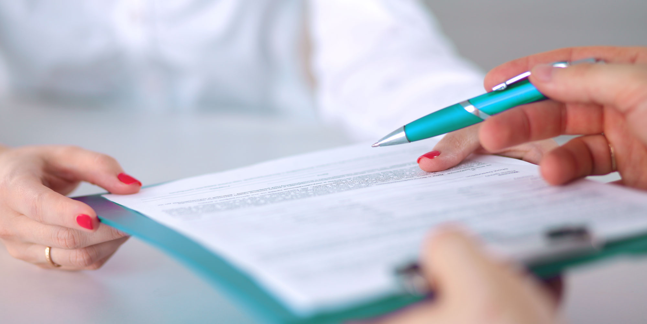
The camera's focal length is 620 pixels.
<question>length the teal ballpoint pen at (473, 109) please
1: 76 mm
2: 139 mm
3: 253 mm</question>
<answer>2</answer>
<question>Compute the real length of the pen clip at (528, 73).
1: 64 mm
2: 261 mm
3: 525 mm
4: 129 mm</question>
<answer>1</answer>
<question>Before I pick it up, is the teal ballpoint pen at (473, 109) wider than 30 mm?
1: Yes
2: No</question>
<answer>2</answer>
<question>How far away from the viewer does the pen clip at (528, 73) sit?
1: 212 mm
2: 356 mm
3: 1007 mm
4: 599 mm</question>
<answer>2</answer>
